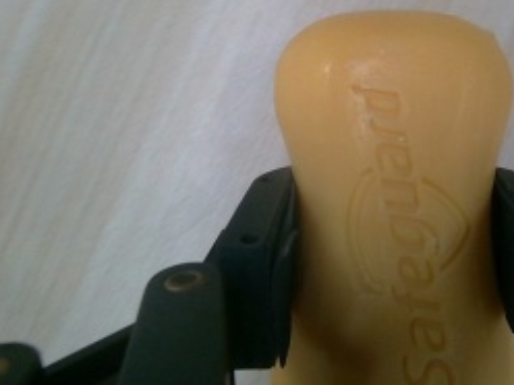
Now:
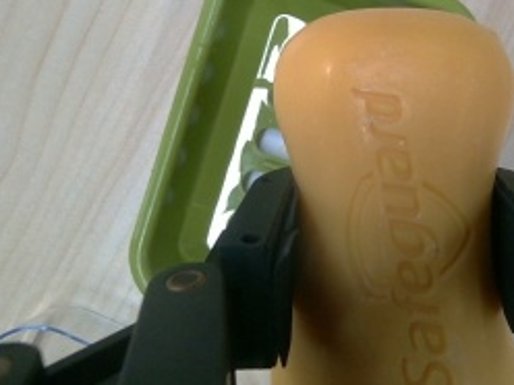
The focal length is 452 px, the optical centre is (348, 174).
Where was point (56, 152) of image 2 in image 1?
out of view
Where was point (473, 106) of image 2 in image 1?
moved
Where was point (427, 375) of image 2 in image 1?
moved
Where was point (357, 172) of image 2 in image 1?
moved
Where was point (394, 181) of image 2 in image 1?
moved
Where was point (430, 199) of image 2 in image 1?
moved
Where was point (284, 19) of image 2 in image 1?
out of view
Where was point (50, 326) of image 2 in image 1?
out of view
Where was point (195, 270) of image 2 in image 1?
on the gripper
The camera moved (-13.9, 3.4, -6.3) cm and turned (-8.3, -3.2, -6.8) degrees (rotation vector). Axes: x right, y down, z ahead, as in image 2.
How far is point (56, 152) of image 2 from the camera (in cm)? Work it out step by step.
Same point in image 1: out of view, so can't triangulate
Estimated depth ≈ 17.7 cm
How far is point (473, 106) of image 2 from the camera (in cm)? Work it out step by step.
Same point in image 1: it moved, so can't triangulate
Estimated depth ≈ 7.3 cm
